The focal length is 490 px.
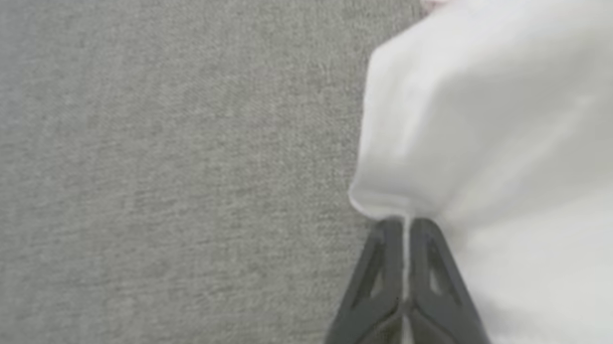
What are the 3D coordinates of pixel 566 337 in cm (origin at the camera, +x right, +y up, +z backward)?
(4.6, -2.9, -7.8)

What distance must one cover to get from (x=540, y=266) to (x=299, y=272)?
0.158 feet

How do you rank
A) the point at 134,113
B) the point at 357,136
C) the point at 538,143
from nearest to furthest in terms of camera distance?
the point at 538,143
the point at 357,136
the point at 134,113

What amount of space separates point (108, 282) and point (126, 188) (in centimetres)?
2.3

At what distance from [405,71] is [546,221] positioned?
0.043 metres

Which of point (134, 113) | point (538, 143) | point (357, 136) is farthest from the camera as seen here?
point (134, 113)

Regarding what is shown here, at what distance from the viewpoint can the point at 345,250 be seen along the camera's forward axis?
10.0 centimetres

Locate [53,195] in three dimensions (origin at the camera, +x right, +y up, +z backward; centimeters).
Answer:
(-6.2, -0.6, -13.3)

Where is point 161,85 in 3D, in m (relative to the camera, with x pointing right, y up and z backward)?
(-0.038, 0.023, -0.142)

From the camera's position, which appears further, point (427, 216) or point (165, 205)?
point (165, 205)

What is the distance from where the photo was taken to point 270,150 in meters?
0.118

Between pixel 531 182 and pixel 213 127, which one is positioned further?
pixel 213 127

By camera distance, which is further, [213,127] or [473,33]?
[213,127]

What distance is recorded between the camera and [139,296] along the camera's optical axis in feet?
0.361

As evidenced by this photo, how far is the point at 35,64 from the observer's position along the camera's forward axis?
0.542ft

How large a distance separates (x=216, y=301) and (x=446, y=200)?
2.03 inches

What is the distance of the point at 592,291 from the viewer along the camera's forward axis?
8.0 centimetres

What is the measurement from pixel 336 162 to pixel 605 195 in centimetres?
5.7

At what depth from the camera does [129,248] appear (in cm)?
11.7

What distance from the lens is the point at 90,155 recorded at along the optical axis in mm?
136

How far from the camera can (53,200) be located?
0.434 ft

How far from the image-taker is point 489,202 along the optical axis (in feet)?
0.310

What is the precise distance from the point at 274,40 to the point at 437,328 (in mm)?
92
